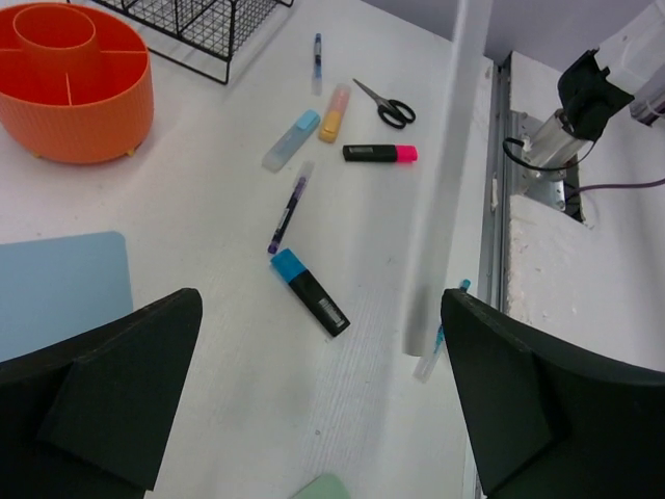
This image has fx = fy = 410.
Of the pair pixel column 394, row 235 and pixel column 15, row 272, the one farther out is pixel column 394, row 235.
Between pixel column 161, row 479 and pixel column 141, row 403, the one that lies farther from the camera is pixel column 161, row 479.
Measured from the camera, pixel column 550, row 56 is 80.3 cm away.
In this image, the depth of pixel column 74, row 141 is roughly 38.0 cm.
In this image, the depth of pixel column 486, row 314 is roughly 11.3 cm.
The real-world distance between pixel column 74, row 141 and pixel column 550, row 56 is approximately 84.9 cm.
